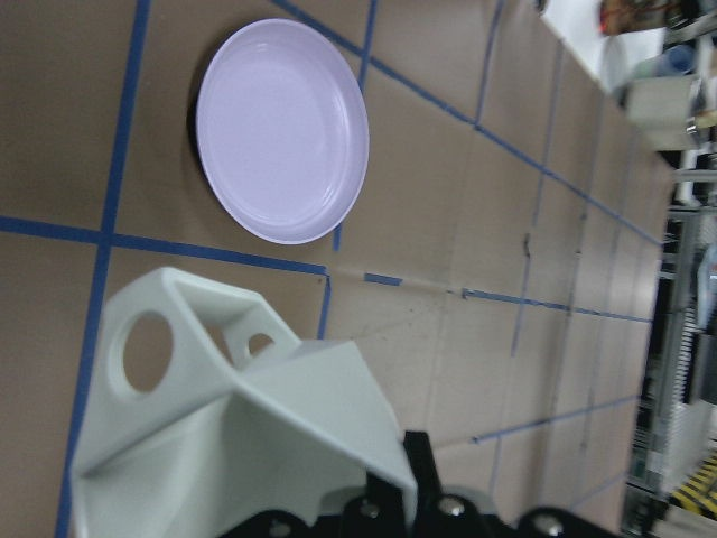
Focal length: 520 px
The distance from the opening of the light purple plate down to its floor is 1.5 cm.
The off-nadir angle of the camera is 48 deg.
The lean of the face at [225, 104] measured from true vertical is 85 deg.
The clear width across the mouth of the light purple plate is 18.9 cm.
